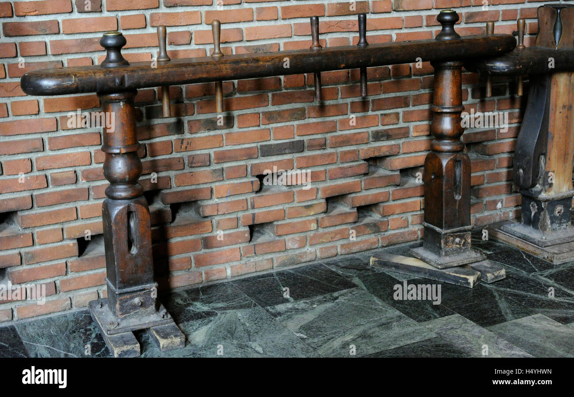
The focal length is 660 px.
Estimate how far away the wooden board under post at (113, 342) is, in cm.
243.2
